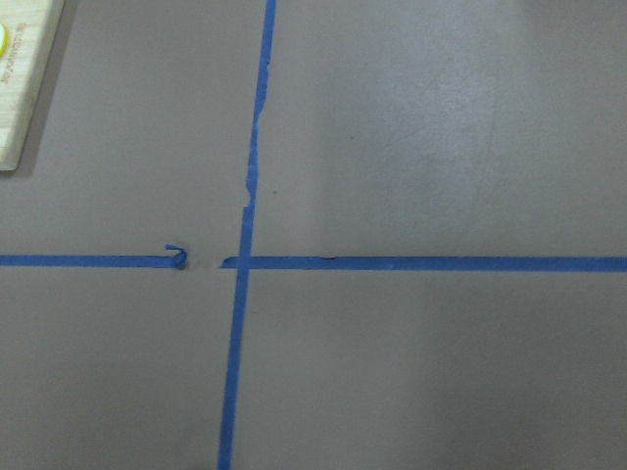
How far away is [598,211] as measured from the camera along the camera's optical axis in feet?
1.005

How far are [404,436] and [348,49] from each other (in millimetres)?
303

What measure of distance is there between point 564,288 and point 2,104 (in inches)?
20.01

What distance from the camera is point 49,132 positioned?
432 millimetres

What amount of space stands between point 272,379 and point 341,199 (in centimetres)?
14.2

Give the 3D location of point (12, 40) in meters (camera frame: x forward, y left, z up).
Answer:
(0.453, 0.304, 0.194)

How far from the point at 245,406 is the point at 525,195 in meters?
0.248

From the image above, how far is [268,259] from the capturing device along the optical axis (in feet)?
1.142

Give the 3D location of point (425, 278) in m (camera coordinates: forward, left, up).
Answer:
(0.319, -0.078, -0.032)

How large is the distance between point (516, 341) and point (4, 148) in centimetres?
46.0

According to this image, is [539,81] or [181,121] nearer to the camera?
[539,81]

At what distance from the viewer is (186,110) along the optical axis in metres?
0.404

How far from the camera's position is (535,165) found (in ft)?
1.063

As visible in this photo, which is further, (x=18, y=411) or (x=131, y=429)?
(x=18, y=411)

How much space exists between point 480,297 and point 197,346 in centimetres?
20.8

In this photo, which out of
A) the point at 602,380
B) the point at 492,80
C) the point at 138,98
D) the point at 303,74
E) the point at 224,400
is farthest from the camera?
the point at 138,98

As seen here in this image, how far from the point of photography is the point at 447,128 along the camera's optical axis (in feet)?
1.135

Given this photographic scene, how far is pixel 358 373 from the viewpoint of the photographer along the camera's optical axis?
31.1cm

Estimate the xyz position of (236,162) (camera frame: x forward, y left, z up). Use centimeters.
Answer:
(37.8, 6.5, 6.0)

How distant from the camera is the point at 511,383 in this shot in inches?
11.40

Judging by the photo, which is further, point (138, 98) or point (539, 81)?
point (138, 98)

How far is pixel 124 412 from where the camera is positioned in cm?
34.0

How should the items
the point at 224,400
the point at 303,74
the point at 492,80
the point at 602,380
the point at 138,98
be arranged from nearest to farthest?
the point at 602,380
the point at 224,400
the point at 492,80
the point at 303,74
the point at 138,98
